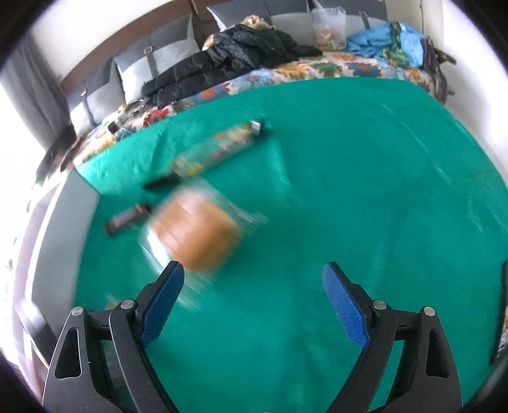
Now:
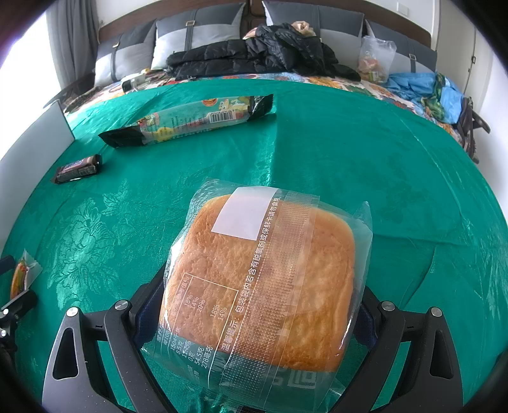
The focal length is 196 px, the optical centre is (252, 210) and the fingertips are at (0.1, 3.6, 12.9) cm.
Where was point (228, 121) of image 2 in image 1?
[241, 147]
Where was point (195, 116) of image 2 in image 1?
[214, 151]
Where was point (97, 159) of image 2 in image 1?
[148, 206]
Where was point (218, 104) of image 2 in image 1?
[227, 135]
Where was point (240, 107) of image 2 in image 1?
[245, 134]
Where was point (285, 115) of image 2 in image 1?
[278, 127]
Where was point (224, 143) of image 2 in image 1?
[244, 165]
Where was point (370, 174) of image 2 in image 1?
[355, 157]
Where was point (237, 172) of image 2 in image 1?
[263, 185]
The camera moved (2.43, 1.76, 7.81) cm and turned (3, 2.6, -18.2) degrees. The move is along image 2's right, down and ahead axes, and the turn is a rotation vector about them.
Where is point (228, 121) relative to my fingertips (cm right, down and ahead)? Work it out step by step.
Match in image 1: (241, 147)
Lens distortion: too large to triangulate
Estimated depth ~ 20.5 cm
Right of the camera ~ -2.7 cm
Down from the camera ~ -10.1 cm
From the fingertips = (right, down, depth) - fingertips = (-2.7, -10.1, 20.5) - (0.1, 3.6, 12.9) = (-2.8, -13.7, 7.6) cm
Between the fingers? no
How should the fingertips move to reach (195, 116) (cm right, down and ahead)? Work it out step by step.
Match in image 1: (214, 151)
Lens distortion: too large to triangulate
Estimated depth ~ 19.4 cm
Right of the camera ~ -6.3 cm
Down from the camera ~ -10.5 cm
From the fingertips = (right, down, depth) - fingertips = (-6.3, -10.5, 19.4) - (0.1, 3.6, 12.9) = (-6.4, -14.1, 6.5) cm
Between the fingers? no
